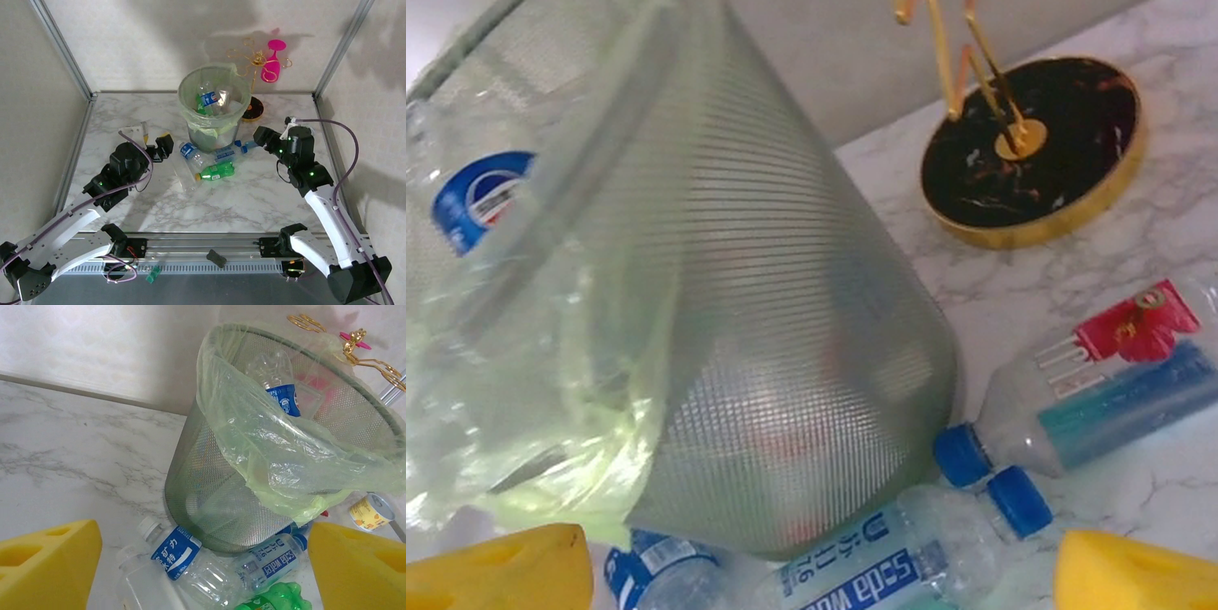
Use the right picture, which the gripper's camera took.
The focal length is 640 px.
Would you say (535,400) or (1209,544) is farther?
(1209,544)

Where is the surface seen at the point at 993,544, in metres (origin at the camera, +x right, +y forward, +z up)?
(0.086, 0.298, -0.113)

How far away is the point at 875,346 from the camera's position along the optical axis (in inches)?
11.88

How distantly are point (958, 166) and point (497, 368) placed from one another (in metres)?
0.37

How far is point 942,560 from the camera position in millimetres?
296

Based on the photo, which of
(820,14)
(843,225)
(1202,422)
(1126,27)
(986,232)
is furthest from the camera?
(820,14)

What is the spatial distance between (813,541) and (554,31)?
308 mm

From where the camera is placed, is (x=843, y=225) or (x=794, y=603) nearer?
(x=843, y=225)

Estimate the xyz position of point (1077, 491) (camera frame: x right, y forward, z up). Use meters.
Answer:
(0.138, 0.326, -0.096)

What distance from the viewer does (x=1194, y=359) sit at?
11.24 inches

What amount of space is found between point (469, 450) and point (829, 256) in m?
0.15

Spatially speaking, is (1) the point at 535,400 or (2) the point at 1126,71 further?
(2) the point at 1126,71

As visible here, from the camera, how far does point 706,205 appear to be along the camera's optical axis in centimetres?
20.6

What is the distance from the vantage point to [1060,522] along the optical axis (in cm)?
32.3

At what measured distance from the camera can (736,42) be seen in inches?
9.14

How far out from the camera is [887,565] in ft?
0.99

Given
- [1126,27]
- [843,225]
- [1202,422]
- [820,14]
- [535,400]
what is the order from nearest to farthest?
[535,400], [843,225], [1202,422], [1126,27], [820,14]

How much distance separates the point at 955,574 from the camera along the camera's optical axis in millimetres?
293

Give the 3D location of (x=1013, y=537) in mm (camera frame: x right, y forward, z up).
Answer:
(98, 304, -112)

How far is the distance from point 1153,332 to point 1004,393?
7.4 cm

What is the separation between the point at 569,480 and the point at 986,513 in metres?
0.19

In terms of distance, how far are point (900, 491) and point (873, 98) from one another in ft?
1.22

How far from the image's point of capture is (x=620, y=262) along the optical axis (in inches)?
6.99
